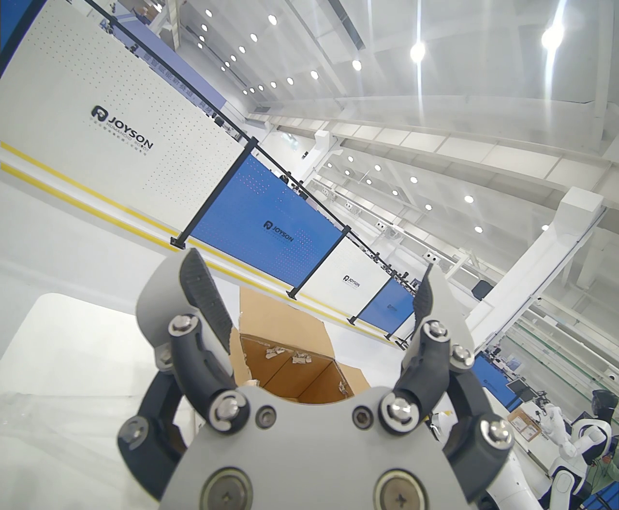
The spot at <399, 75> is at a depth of 799.3 centimetres.
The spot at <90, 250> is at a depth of 132.6 centimetres.
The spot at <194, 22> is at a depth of 1034.3 centimetres.
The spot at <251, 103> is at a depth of 1284.7 centimetres.
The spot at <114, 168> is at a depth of 164.6 centimetres.
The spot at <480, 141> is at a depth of 723.4 centimetres.
